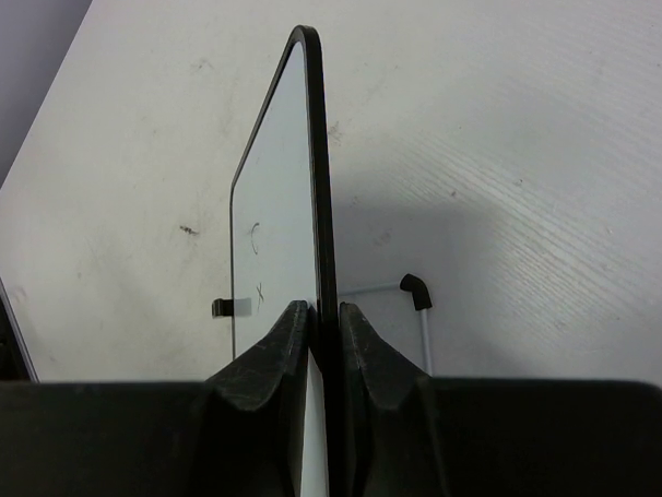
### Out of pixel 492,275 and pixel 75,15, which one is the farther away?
pixel 75,15

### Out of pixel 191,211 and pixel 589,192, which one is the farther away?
pixel 191,211

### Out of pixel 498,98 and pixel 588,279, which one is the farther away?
pixel 498,98

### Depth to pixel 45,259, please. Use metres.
0.550

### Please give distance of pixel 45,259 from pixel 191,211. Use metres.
0.283

